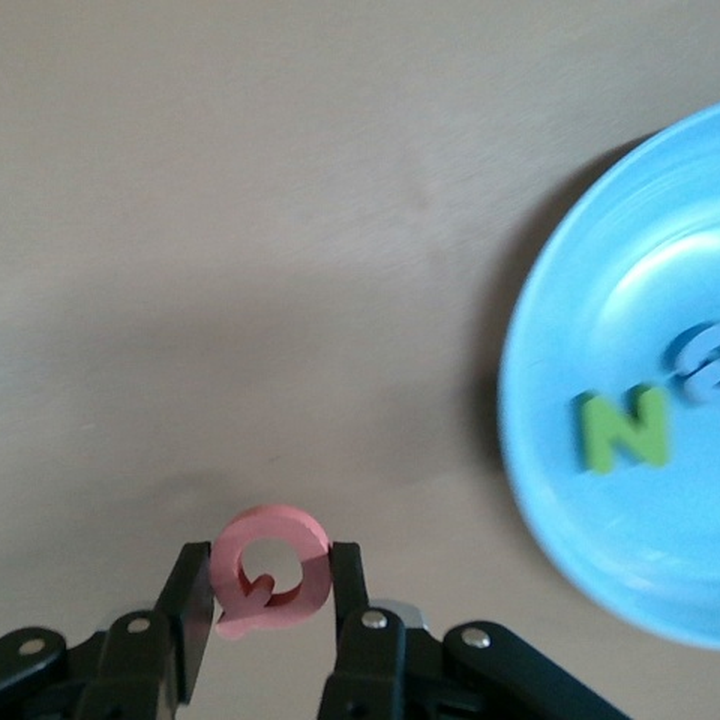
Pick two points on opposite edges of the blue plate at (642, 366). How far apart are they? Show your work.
Real size: about 17.0 cm
Edge pixels: (642, 146), (642, 626)
Apparent size = 626 - 146 = 480 px
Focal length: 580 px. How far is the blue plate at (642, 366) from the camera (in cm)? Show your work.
Distance from the camera = focal length * real size / apparent size = 580 * 17.0 / 480 = 20.5 cm
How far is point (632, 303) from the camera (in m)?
0.213
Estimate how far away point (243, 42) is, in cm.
20.7
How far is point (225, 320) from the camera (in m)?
0.221
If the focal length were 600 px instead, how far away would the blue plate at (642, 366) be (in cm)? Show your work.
Distance from the camera = focal length * real size / apparent size = 600 * 17.0 / 480 = 21.2 cm
